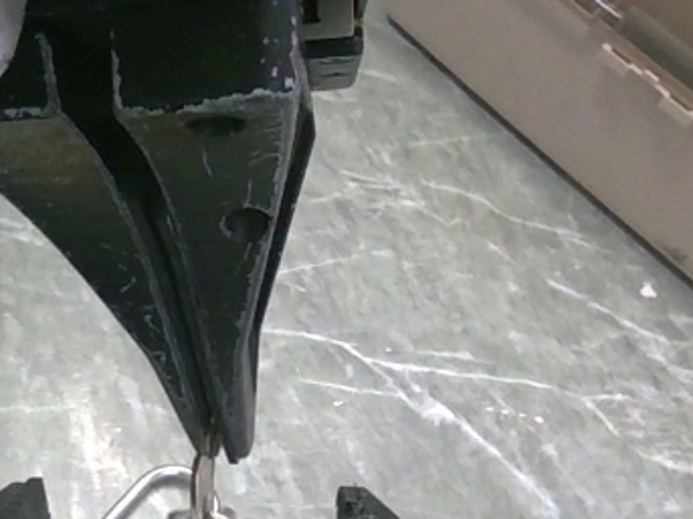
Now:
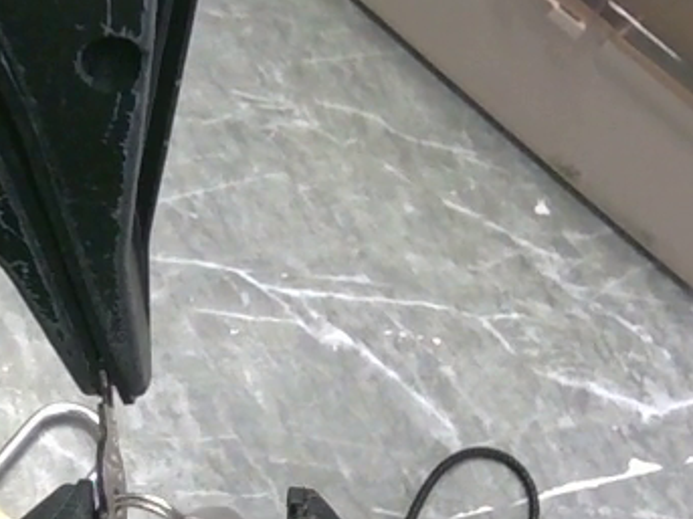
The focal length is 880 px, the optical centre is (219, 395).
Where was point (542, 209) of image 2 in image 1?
[648, 291]
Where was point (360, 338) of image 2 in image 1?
[462, 413]
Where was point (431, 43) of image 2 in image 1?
[537, 128]
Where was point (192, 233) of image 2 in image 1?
[300, 306]
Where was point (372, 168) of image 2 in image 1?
[477, 247]
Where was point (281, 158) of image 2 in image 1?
[388, 236]
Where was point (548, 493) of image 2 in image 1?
out of view
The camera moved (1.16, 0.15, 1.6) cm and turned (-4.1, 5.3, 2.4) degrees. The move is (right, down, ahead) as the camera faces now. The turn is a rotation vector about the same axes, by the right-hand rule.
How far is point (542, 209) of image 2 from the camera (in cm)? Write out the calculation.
In image 1: (648, 291)
Lens distortion: small
Corrected for the turn = (648, 291) rotated by (4.1, -5.3, -2.4) degrees = (550, 216)
Parallax in x = 550 - 542 = 8 px, too small to triangulate
Depth ≈ 56.6 cm
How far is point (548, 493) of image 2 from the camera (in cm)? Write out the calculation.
In image 1: out of view, so can't triangulate
Depth ≈ 48.0 cm
